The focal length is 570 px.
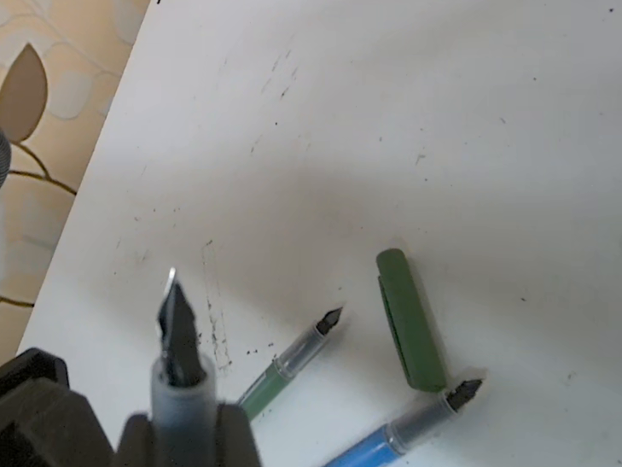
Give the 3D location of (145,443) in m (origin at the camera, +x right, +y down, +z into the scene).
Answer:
(-0.025, 0.028, 0.087)

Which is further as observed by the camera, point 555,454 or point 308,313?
point 308,313

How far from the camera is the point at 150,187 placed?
48.7cm

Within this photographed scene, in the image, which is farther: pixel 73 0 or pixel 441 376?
pixel 73 0

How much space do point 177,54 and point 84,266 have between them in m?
0.214

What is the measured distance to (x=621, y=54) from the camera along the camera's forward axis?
9.64 inches

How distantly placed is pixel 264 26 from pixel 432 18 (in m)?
0.157

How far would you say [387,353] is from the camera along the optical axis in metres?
0.282

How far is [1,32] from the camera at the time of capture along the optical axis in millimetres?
586

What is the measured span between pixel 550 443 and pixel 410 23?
0.199 metres

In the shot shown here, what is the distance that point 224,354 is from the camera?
0.358 meters

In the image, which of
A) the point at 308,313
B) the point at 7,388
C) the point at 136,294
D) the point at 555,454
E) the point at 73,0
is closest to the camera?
the point at 7,388

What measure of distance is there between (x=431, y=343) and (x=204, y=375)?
183 millimetres

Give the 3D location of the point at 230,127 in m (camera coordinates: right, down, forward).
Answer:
(-0.060, -0.075, 0.424)

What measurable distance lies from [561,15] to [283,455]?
0.229 meters

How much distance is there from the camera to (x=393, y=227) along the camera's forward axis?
298 millimetres

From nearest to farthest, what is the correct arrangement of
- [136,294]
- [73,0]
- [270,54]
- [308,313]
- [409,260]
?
[409,260]
[308,313]
[270,54]
[136,294]
[73,0]

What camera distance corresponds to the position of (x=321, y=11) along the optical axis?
387 mm

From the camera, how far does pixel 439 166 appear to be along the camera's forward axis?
0.947ft

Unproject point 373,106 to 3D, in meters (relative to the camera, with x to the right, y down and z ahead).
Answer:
(0.033, -0.068, 0.329)

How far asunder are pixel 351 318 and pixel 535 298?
0.085 m

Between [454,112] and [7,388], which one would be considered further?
[454,112]

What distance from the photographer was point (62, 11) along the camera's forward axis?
63.0cm
